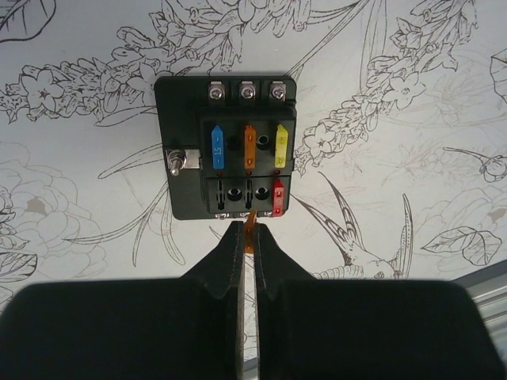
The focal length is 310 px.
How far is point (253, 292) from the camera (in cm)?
4.0
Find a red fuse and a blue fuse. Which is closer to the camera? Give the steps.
Red fuse: pixel (279, 190), depth ~ 16.5 cm
Blue fuse: pixel (217, 134), depth ~ 14.2 cm
Compare the depths: 14.2 < 16.5
Answer: blue fuse
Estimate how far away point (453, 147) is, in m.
0.19
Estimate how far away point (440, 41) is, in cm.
15.4
